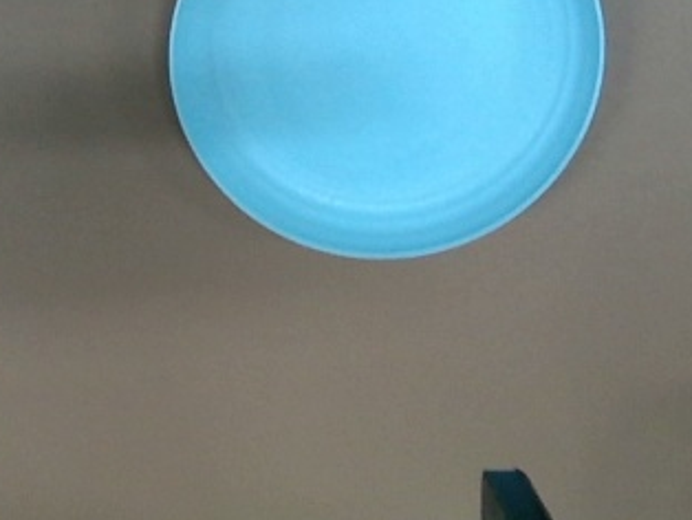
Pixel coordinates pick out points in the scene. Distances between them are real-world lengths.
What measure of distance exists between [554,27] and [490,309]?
16.3 centimetres

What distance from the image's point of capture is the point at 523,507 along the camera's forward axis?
137 mm

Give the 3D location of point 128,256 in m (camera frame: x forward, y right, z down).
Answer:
(0.468, -0.120, -0.002)

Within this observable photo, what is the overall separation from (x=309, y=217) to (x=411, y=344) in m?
0.106

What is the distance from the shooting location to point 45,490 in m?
0.565

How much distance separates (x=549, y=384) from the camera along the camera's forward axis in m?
0.508

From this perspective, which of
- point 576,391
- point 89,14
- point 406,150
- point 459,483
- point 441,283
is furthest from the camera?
point 459,483

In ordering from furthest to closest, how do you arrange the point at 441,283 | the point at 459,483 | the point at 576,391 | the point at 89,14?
the point at 459,483 → the point at 576,391 → the point at 441,283 → the point at 89,14

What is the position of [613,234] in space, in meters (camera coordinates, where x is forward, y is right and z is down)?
(0.456, 0.139, -0.014)

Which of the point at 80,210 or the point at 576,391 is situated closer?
the point at 80,210

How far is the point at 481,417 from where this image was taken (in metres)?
0.523

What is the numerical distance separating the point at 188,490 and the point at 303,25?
318mm

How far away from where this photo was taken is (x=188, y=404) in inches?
20.59

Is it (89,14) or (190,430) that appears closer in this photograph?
(89,14)

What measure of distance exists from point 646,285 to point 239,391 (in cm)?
23.9

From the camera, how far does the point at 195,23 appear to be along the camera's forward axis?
0.388 meters

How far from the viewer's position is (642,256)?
0.462m

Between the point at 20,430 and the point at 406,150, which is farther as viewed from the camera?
the point at 20,430

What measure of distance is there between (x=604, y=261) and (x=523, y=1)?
0.499 ft

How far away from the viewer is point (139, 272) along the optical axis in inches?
18.65

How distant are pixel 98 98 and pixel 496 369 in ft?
0.881

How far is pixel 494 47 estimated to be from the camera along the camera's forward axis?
0.399 metres

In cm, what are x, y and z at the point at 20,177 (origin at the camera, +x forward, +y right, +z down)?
(44.3, -17.4, -4.4)
